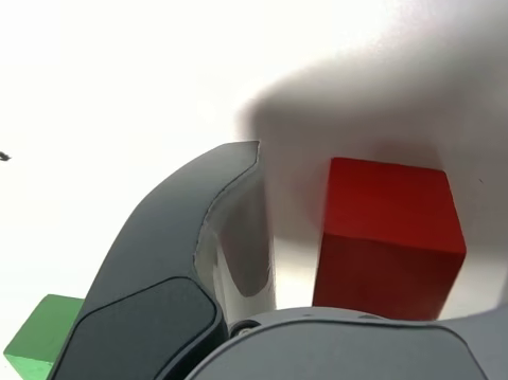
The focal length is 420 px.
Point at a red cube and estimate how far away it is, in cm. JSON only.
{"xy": [392, 247], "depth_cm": 11.6}
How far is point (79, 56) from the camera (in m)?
0.145
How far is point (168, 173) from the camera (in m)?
0.170
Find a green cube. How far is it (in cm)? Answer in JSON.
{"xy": [34, 347], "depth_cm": 21.8}
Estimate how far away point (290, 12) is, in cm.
12.2
